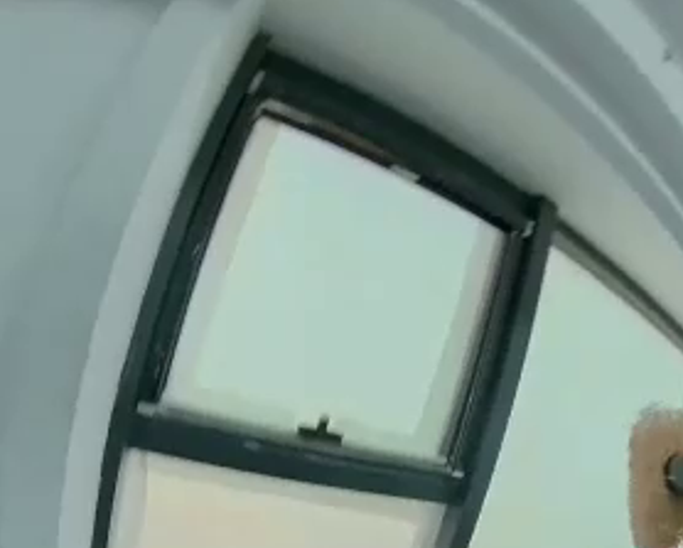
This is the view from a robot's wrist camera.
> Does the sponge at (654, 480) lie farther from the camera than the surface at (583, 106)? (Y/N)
N
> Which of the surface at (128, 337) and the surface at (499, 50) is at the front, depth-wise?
The surface at (128, 337)
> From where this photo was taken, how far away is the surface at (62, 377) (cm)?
39.5 cm
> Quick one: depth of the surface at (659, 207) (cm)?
96.0 cm
